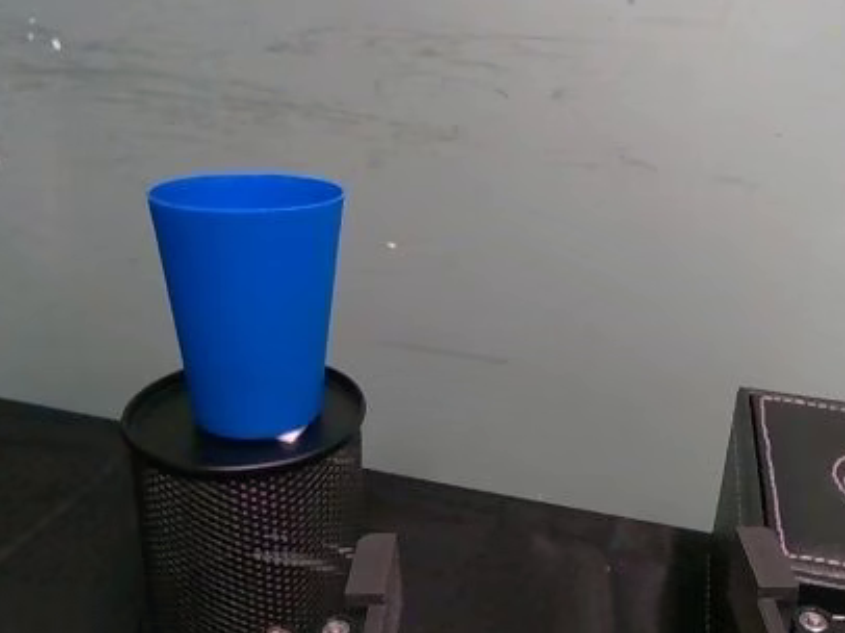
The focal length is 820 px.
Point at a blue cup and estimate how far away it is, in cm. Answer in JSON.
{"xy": [246, 240], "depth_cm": 24.7}
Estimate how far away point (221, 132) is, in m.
0.703
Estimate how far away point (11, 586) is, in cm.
34.0
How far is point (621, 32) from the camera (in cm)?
59.1
